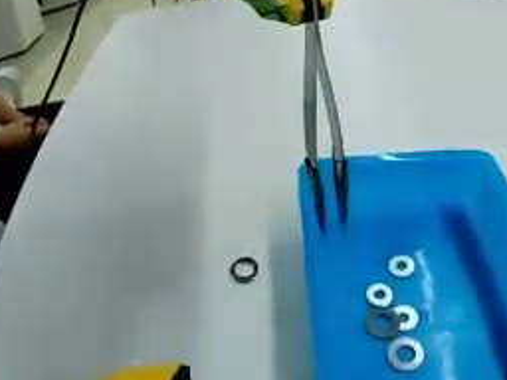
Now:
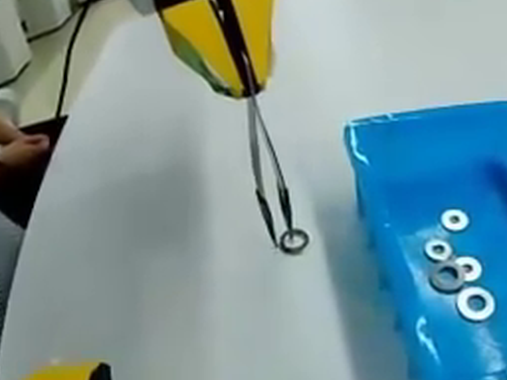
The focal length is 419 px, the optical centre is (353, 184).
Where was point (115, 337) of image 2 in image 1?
[74, 340]
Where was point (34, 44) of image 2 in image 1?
[48, 18]
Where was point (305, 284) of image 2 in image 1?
[248, 314]
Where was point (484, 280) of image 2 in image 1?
[418, 330]
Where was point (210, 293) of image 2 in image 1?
[162, 311]
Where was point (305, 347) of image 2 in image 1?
[239, 374]
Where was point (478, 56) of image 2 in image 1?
[465, 89]
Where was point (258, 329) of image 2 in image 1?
[199, 351]
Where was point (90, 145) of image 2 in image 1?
[74, 146]
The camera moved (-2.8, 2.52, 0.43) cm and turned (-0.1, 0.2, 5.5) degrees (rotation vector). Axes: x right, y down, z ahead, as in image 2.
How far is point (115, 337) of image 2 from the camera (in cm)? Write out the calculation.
Match in image 1: (74, 340)
Lens distortion: too large to triangulate
Depth by eye ≈ 19.6 cm
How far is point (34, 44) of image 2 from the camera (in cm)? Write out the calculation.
Match in image 1: (48, 18)
Lens distortion: too large to triangulate
Depth by eye ≈ 293.2 cm
